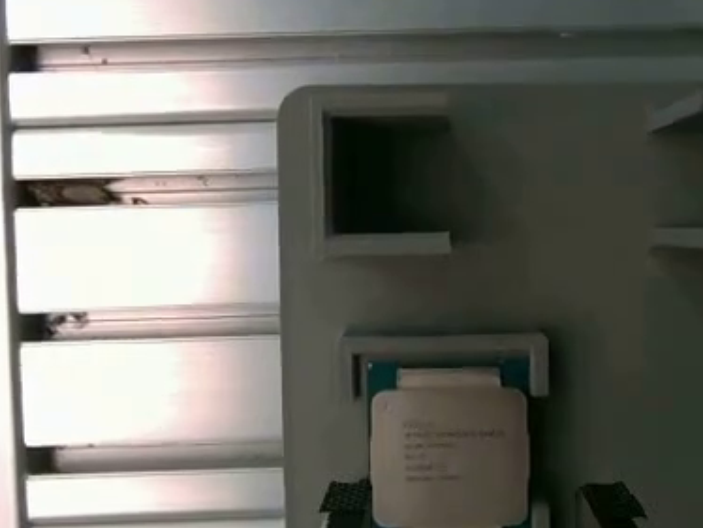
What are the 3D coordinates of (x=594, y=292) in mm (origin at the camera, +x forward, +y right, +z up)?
(211, 71, -8)

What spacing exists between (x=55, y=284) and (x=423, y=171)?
114 millimetres

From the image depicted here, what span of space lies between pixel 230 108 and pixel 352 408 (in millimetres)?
95

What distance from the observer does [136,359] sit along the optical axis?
22.9 cm

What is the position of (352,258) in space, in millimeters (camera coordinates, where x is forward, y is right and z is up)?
(216, 1, 2)

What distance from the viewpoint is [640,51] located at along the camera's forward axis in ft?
0.694

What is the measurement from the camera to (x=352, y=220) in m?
0.206

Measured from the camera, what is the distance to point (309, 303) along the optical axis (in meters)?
0.218

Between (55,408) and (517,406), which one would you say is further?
(55,408)

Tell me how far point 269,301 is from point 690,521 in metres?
0.141

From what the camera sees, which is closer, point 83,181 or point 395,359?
point 395,359

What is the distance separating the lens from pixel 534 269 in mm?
212

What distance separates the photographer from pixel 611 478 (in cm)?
21.5

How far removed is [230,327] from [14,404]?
2.67 inches

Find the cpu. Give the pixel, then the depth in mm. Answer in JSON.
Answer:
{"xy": [452, 459], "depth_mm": 202}

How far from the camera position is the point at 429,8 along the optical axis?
21.5 cm

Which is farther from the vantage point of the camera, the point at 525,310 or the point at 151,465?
the point at 151,465

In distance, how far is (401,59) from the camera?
218mm
